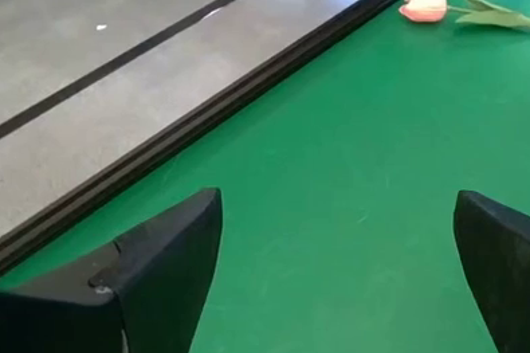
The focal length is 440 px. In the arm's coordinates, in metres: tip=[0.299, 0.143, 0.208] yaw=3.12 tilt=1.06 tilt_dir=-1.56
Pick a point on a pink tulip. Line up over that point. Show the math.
Pink tulip: pixel (424, 8)
Going straight down, the gripper lands: below the image
Gap right in the image ≈ 0.127 m
Gap up in the image ≈ 0.381 m
Image right, in the arm's axes = (cos(yaw), sin(yaw)) = (cos(3.12), sin(3.12)) = (-1.000, 0.022)
Image up, in the arm's axes = (-sin(yaw), cos(yaw)) = (-0.022, -1.000)
Move = gap right * image right + gap up * image up = 0.127 * (-1.000, 0.022) + 0.381 * (-0.022, -1.000) = (-0.135, -0.378) m
Goal = tip + move = (0.299, 0.143) + (-0.135, -0.378) = (0.164, -0.235) m
Distance to move = sqrt((-0.135)^2 + (-0.378)^2) = 0.401 m
Already lined up (within 0.02 m)? 0.401 >= 0.02, so no
